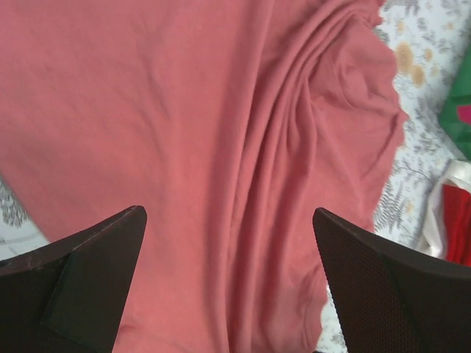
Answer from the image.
Operator: Sighting down the gripper, is the cloth at [232, 118] within 2 cm of that line? (Y/N)
Robot: N
Operator: find the forward offset of the cloth at [232, 118] from the fingertips along the tool axis
Use centimeters. Roughly is fine.
Robot: 14 cm
